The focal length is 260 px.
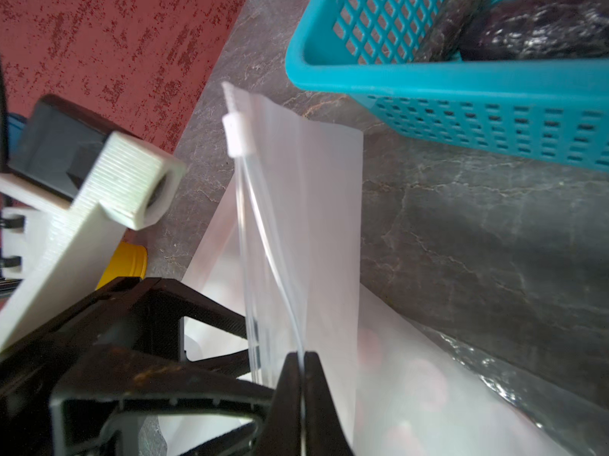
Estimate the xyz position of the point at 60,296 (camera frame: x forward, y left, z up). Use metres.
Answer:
(0.103, 0.098, -0.026)

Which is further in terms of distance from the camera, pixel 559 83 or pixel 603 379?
pixel 603 379

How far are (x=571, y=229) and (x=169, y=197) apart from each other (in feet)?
0.68

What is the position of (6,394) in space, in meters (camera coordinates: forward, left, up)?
(0.076, 0.088, -0.046)

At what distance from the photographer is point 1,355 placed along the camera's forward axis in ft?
0.28

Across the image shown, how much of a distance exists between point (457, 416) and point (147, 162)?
195 mm

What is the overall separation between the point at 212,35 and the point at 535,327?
0.67 metres

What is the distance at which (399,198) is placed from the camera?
0.666 feet

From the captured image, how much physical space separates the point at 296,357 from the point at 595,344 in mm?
147

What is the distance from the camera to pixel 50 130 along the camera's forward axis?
88 millimetres

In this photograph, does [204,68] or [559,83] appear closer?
[559,83]

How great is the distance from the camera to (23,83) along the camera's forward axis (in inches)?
14.71

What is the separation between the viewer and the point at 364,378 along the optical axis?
17.9cm

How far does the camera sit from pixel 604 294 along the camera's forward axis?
0.419 feet

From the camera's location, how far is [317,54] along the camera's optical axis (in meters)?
0.16

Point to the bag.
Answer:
(318, 220)

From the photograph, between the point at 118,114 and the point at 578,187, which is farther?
the point at 118,114

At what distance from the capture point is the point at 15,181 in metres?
0.09
